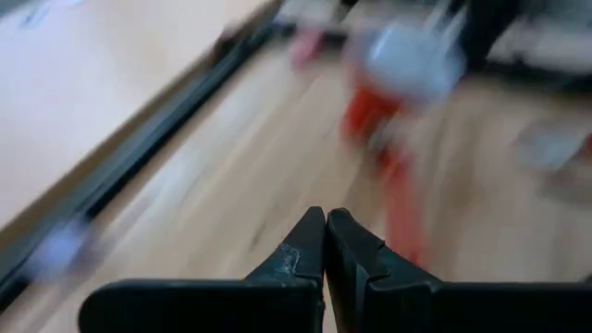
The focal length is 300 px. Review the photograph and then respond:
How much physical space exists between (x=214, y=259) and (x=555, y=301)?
0.321 m

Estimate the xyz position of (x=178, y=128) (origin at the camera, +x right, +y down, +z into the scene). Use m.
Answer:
(-0.178, -0.061, 0.443)

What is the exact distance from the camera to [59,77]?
60.6cm

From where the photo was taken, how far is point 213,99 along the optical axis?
48.1cm

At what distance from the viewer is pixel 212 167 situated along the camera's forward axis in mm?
397

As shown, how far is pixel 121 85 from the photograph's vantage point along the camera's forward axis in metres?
0.560

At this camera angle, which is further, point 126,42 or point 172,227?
point 126,42

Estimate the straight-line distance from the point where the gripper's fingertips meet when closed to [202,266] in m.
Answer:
0.251

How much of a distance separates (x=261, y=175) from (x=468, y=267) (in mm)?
246

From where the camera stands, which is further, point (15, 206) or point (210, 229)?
point (15, 206)

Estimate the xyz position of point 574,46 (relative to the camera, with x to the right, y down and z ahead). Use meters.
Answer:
(0.387, -0.171, 0.415)

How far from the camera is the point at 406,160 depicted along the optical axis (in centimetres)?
36.7

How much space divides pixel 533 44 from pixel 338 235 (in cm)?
52.8

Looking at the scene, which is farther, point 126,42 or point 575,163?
point 126,42

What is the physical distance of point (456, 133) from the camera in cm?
38.1

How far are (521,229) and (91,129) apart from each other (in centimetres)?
61.5

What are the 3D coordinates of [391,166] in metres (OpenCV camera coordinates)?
(0.113, -0.003, 0.364)

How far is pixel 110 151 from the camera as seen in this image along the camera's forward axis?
478 mm

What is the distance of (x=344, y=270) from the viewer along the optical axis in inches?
2.86

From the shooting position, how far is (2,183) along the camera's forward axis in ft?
1.462

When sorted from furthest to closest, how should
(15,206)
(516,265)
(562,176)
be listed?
(15,206) > (562,176) > (516,265)

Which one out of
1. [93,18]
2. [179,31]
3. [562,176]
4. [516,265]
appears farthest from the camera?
[93,18]

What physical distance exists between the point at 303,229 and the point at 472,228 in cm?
28.9

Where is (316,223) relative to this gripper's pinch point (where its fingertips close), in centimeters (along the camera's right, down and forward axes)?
(-0.5, -0.3, -2.2)

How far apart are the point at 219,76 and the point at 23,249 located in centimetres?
35.1

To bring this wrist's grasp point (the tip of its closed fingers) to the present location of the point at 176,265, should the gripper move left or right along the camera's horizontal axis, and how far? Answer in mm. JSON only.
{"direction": "left", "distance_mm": 142}

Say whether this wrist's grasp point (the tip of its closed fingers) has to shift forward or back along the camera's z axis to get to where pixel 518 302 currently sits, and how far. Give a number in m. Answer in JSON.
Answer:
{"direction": "back", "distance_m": 0.075}
